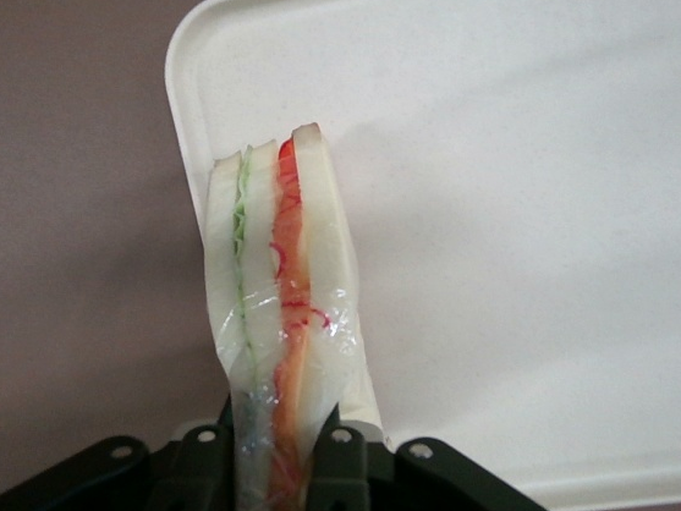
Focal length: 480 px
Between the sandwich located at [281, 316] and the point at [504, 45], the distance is 6 in.
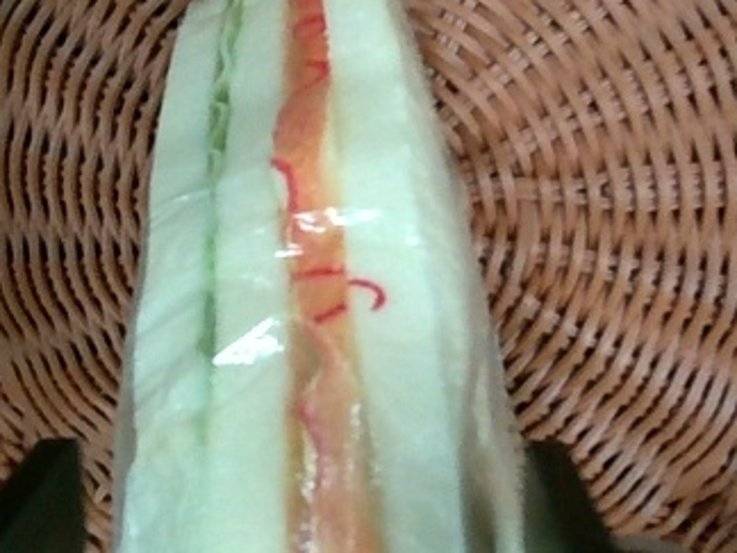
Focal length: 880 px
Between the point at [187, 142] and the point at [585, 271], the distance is 4 in.
